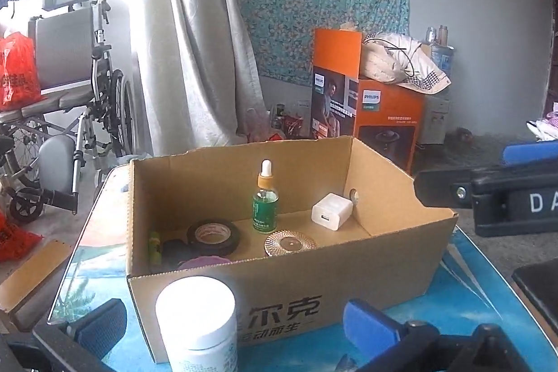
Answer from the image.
> If a box is put right beside the white charger block at (333, 209) on its right-hand side in the picture, is it horizontally closer to the pale round cap at (195, 309) than the white charger block at (333, 209) is?
no
> If the arm was aimed at the white charger block at (333, 209) but stopped at the pale round cap at (195, 309), on which side of its target did it miss, left or right?
left
